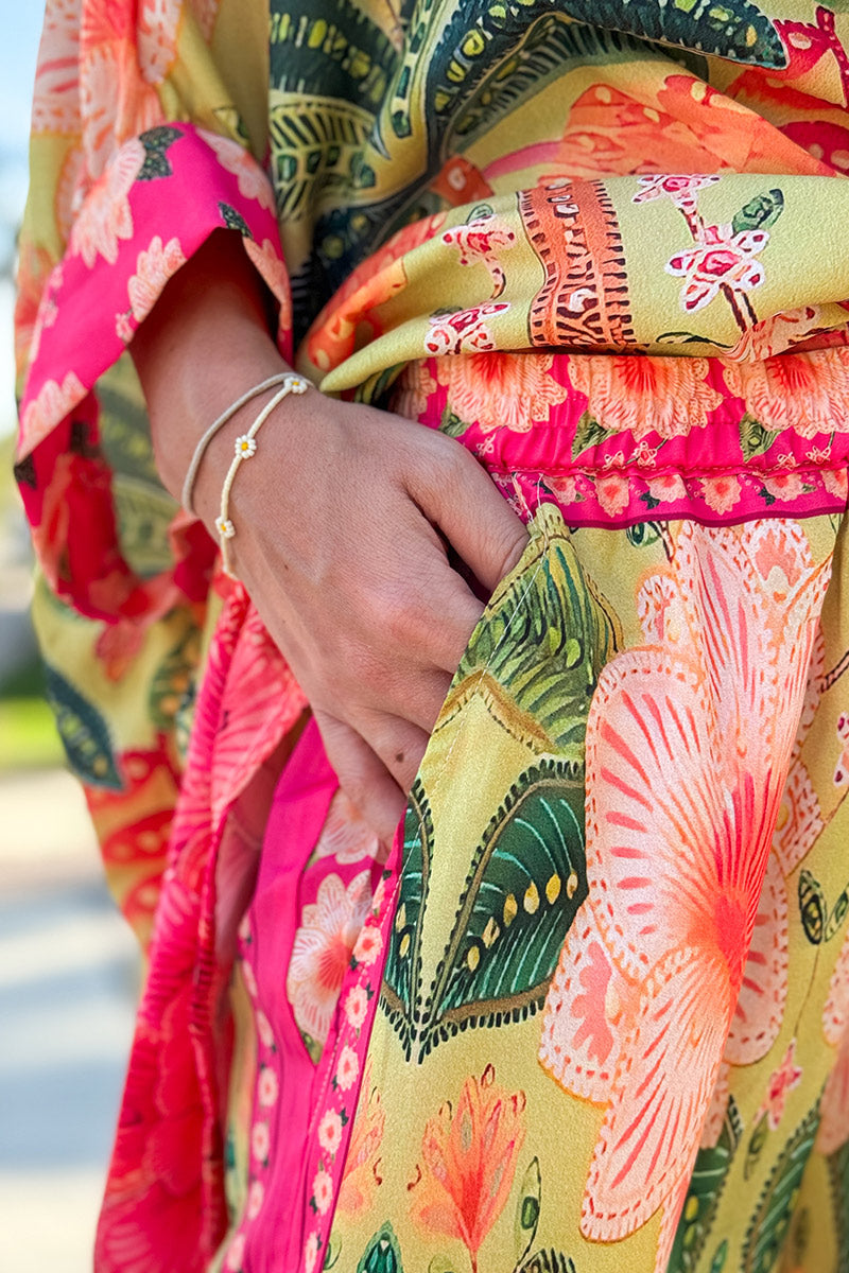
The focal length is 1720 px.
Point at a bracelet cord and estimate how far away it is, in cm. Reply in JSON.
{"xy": [246, 453], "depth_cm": 50.9}
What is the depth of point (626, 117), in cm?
50.3
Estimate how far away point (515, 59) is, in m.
0.507
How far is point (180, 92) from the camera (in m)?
0.557
